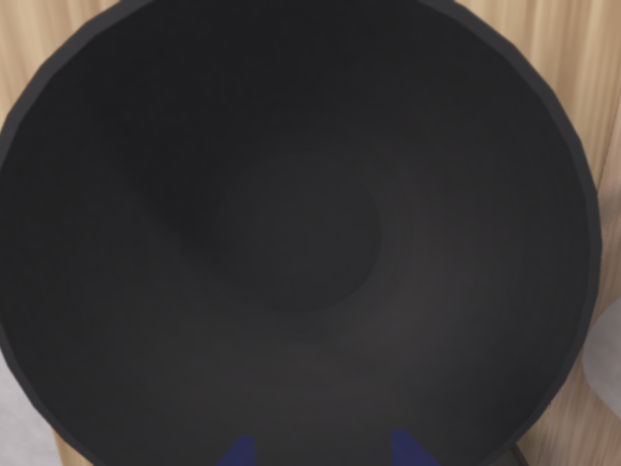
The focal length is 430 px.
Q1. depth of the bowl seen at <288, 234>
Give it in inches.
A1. Somewhere near 6.5 in.

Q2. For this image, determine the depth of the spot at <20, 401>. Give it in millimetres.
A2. Estimated at 1043 mm.

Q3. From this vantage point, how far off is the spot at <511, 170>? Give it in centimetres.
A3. The depth is 12.2 cm.

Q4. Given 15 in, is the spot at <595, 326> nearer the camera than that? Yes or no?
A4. yes

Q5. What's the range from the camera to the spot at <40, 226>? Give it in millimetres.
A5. Close to 119 mm.

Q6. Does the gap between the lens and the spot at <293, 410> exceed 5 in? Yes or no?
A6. yes

